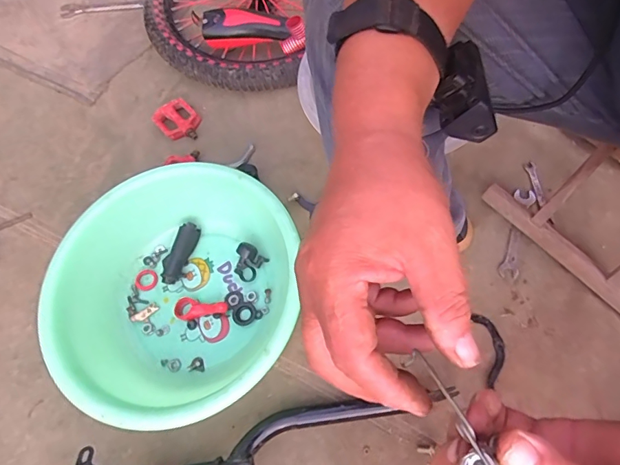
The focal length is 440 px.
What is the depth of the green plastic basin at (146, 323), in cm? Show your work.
Edges: (171, 163), (171, 429)
Real size ≈ 39.8 cm
Apparent size = 429 − 163 = 266 px
Depth = focal length × real size / apparent size = 440 × 39.8 / 266 = 65.8 cm
